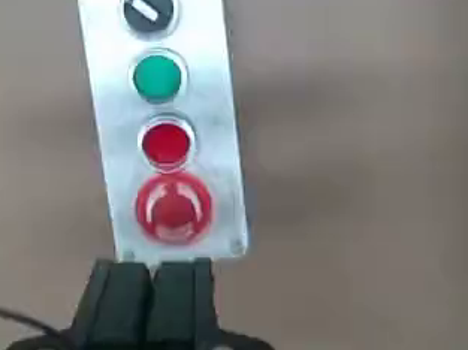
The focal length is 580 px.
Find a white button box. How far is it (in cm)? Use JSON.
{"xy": [157, 94], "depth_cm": 28.4}
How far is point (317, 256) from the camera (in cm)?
38.0
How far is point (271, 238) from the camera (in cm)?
37.8
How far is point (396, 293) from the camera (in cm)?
38.3
